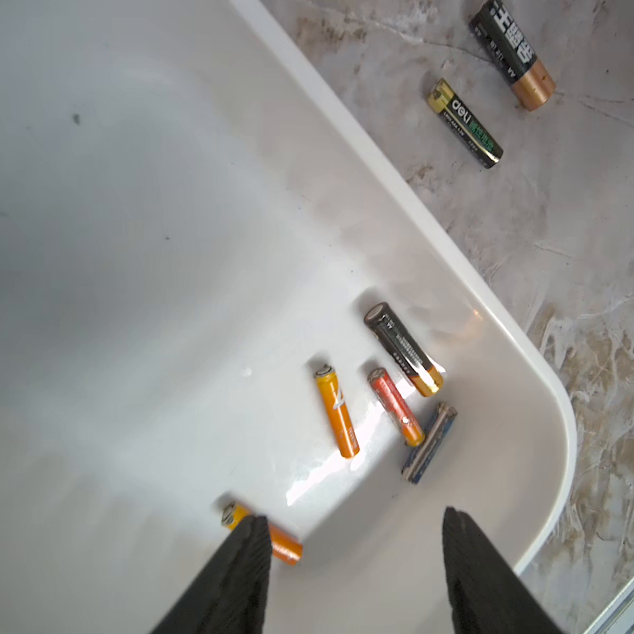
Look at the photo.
Gripper-frame vertical error to the orange battery at pixel <282, 546>, in millimetres? Tell me briefly. Answer: Nudge it 83mm down.
is the orange battery at pixel <282, 546> on the gripper's right side Answer: no
If the hand keeps moving straight where it points, how far until the fingertips are level with the orange battery at pixel <282, 546>, in millimetres? Tell me briefly. Answer: That'd be 51mm.
